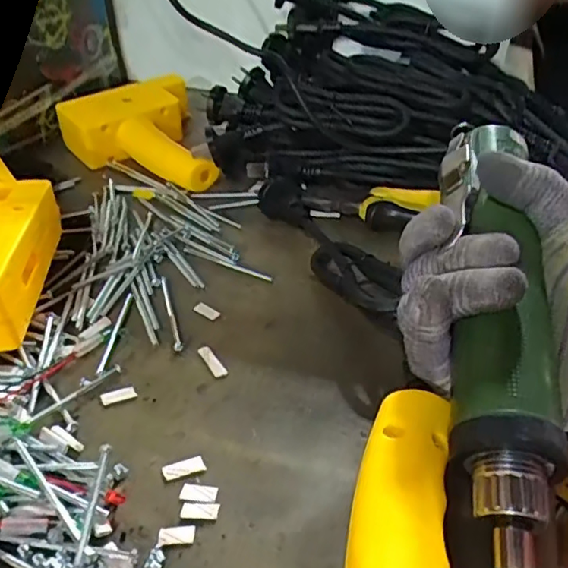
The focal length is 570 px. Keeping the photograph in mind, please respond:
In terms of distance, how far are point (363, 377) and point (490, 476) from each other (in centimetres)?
12.7

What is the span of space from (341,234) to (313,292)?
72mm

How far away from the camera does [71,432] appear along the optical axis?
0.955 ft

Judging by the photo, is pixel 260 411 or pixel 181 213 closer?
pixel 260 411

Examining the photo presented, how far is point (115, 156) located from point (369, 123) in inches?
8.92

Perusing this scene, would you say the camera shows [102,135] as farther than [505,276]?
Yes

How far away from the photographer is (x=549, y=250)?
257 millimetres

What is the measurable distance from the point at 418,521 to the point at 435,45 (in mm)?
391

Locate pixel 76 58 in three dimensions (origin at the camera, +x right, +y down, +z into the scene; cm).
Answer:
(-20.0, -21.7, 54.8)

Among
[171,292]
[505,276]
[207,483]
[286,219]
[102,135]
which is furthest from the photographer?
[102,135]

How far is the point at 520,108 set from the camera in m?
0.45

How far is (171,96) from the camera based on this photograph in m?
0.53

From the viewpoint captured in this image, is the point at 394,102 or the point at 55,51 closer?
the point at 394,102

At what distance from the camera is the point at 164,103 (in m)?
0.52

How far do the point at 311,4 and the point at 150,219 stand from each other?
23.2 centimetres

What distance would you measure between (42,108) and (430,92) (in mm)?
339

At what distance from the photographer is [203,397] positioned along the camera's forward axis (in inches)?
12.26

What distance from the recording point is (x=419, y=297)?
0.726 feet

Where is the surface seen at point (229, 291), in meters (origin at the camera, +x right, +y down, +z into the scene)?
(-0.036, 0.005, 0.379)

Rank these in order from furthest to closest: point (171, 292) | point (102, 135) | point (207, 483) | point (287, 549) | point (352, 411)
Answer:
point (102, 135) > point (171, 292) > point (352, 411) > point (207, 483) > point (287, 549)

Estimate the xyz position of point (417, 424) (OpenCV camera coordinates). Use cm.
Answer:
(5.3, 5.6, 22.8)

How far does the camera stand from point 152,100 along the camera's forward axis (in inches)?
20.46

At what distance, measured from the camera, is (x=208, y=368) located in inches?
12.82
